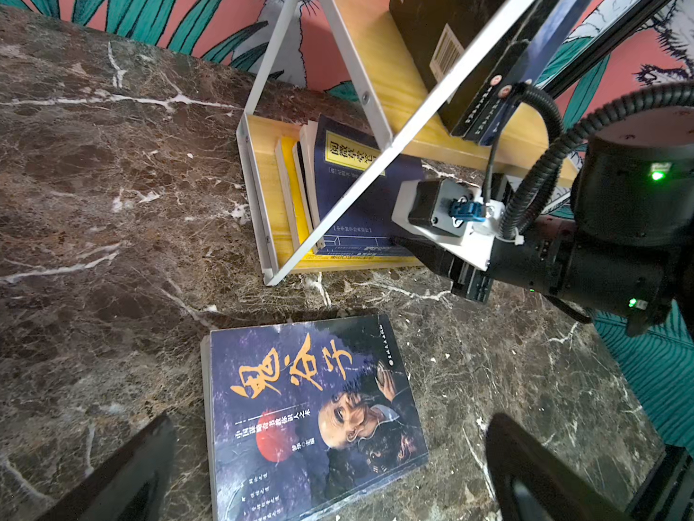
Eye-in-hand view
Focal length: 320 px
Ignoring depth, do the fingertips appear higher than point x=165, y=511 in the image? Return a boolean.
true
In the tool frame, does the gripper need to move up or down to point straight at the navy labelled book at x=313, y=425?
down
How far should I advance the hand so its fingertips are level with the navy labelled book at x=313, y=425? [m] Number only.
0.125
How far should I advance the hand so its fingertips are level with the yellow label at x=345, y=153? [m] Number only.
0.297
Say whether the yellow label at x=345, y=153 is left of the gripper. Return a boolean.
false
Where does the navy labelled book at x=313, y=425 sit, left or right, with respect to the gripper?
left
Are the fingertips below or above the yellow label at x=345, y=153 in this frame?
below
